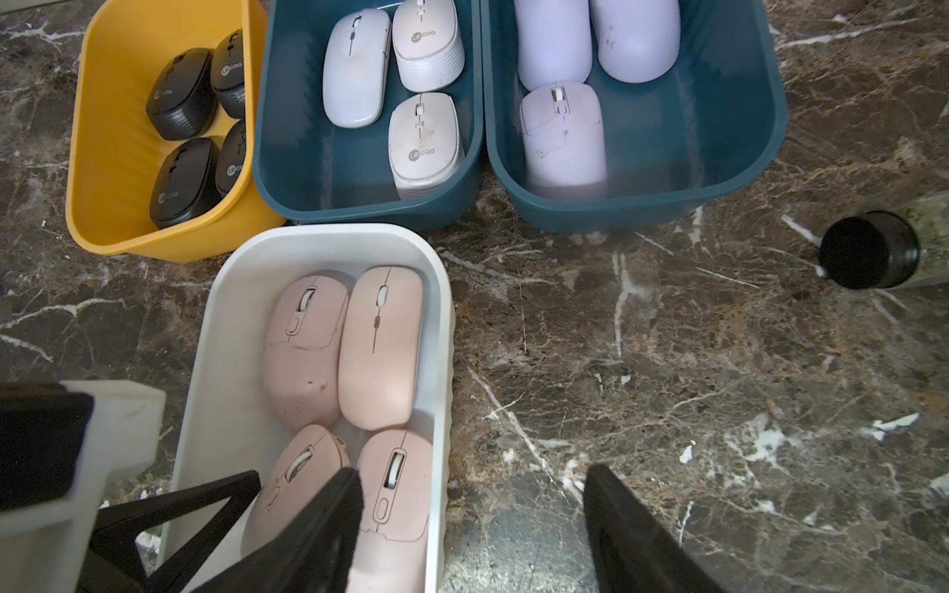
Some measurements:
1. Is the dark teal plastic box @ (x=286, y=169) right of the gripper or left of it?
Left.
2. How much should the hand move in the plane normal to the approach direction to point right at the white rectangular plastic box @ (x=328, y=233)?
Left 0.096 m / up 0.024 m.
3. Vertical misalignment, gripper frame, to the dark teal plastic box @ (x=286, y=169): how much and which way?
Up 0.054 m.
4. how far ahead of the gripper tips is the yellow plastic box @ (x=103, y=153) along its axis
0.237 m.
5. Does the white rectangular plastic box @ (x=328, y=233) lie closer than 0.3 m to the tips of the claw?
Yes.
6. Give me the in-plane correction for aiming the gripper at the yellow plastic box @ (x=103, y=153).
Left 0.316 m / up 0.061 m.
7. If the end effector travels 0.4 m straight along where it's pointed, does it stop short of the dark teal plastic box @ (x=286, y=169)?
No.
